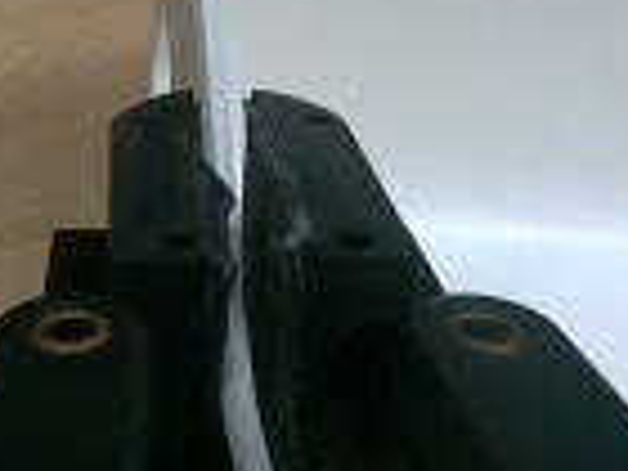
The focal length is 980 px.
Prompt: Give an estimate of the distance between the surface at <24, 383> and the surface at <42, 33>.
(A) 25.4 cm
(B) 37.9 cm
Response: A

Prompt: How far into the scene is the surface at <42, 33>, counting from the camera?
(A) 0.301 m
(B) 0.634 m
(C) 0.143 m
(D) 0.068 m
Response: A

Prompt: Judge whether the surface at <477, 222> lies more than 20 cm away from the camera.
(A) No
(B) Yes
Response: B

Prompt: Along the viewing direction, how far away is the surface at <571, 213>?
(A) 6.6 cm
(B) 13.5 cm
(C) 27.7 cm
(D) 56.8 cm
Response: C

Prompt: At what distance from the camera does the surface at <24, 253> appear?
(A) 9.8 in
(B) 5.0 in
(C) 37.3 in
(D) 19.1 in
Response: A

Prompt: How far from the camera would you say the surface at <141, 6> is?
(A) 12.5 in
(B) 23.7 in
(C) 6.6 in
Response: A

